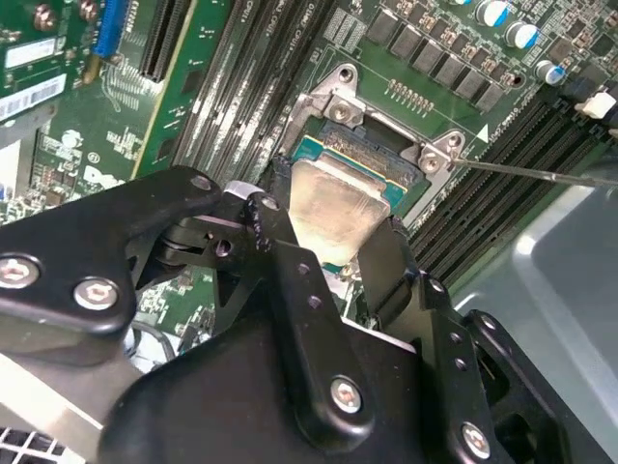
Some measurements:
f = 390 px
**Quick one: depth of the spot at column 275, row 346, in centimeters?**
7.2 cm

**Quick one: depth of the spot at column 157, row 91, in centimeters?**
15.9 cm

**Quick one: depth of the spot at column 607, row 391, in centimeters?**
13.3 cm

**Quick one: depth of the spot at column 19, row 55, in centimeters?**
10.1 cm

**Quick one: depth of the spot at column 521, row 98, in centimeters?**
15.6 cm

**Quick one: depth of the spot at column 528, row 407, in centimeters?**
9.1 cm

